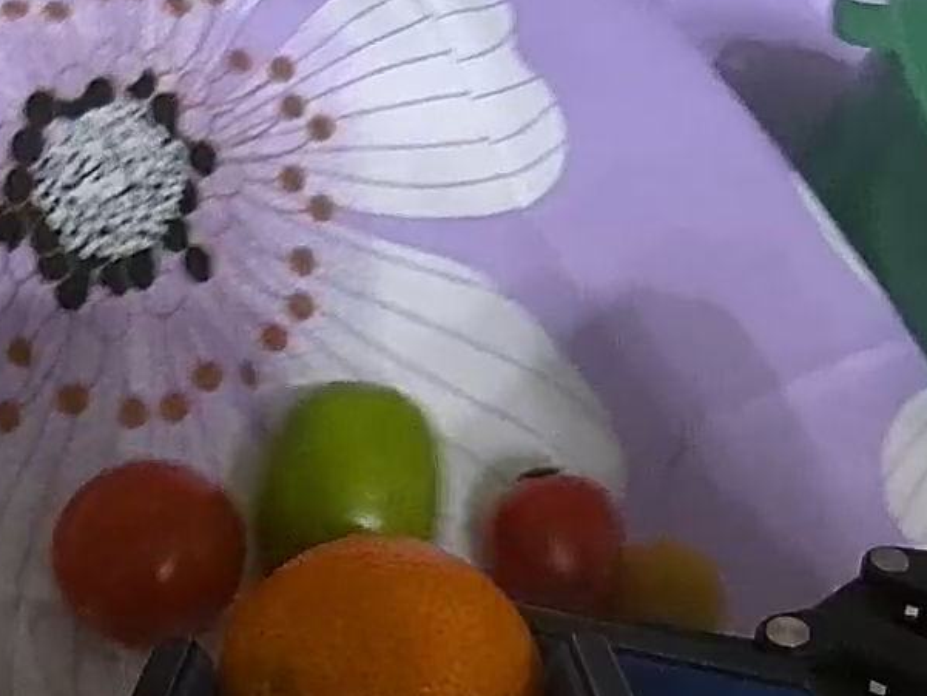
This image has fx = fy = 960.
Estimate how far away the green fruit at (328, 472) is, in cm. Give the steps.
Physical size ≈ 3.2 cm
Endpoints: (255, 488), (438, 449)
Size in the image = √((438 − 255)² + (488 − 449)²) = 187 px
Depth = focal length × physical size / size in the image = 960 × 3.2 / 187 = 16.4 cm
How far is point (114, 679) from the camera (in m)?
0.149
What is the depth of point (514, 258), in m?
0.218
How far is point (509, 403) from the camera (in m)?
0.204
